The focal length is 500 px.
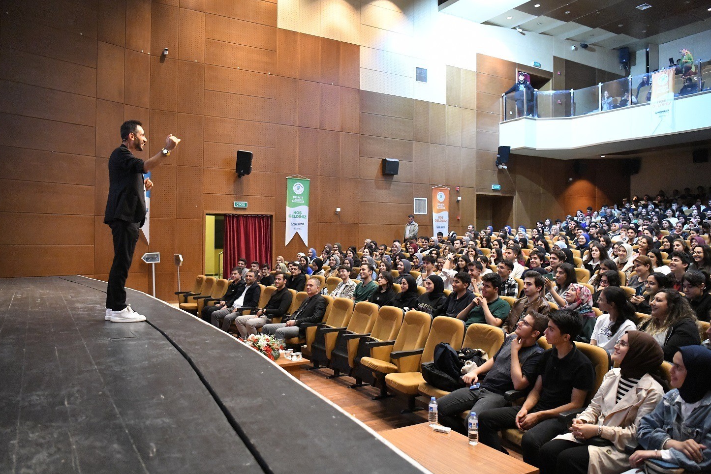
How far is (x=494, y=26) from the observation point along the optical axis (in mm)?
14409

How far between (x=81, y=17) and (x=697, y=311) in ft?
30.8

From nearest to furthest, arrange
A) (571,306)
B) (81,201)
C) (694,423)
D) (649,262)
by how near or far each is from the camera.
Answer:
(694,423) < (571,306) < (649,262) < (81,201)

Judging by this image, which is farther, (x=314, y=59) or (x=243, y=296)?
(x=314, y=59)

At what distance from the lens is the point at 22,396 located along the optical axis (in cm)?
148

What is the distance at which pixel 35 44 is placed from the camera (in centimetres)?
771

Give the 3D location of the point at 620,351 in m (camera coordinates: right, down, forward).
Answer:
(1.29, 0.56, 2.42)

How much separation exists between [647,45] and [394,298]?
1565cm

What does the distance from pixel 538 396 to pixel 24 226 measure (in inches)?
313

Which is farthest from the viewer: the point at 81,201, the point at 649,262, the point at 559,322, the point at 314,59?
the point at 314,59

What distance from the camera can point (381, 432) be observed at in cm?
294

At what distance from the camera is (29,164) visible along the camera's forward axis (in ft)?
25.4

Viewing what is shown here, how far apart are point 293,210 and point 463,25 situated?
24.3 feet

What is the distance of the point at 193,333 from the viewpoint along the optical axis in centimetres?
241

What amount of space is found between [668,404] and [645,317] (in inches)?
53.0

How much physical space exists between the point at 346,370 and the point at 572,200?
1368 centimetres

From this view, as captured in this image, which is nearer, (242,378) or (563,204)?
(242,378)

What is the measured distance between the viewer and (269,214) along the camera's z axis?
10.8m

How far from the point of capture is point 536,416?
263 centimetres

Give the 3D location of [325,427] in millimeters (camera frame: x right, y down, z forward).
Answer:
(-78, 494, 1287)

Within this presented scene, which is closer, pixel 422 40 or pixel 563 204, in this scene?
pixel 422 40

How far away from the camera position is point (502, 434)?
279cm

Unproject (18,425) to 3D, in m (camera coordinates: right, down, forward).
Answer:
(-0.86, 0.48, 1.27)
